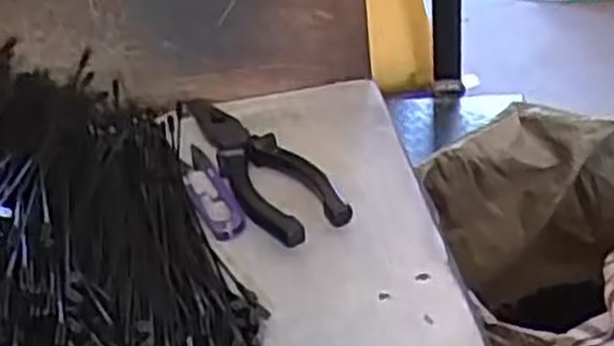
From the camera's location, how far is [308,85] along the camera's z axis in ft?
2.033

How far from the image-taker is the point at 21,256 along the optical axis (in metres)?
0.407

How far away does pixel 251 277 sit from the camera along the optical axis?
17.99 inches

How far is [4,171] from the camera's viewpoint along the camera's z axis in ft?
1.506

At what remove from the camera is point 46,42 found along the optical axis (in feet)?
1.903

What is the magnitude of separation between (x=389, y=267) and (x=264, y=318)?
0.072 m

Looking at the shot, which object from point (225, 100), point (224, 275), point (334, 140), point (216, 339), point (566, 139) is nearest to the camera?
point (216, 339)

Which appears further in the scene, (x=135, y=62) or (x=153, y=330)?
(x=135, y=62)

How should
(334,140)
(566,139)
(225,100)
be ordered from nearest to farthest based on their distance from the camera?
1. (334,140)
2. (225,100)
3. (566,139)

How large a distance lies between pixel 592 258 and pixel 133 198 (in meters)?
0.635

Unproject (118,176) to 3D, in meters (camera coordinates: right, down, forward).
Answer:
(-0.107, 0.002, 0.502)

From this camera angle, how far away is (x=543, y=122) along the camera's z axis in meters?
0.812

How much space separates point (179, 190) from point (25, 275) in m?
0.126

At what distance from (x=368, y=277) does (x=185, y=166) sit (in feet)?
0.526

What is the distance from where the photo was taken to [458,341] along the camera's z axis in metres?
0.404

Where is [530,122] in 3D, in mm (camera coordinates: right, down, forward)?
(213, -48, 818)

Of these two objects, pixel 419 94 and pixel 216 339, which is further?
pixel 419 94

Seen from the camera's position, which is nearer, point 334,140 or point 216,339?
point 216,339

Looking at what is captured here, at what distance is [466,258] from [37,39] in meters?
0.504

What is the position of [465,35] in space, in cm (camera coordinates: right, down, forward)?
(40.4, -35.1, 221.0)

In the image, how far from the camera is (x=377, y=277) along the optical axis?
0.448 m

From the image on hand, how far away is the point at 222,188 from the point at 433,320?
6.60 inches

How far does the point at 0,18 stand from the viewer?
0.569 metres
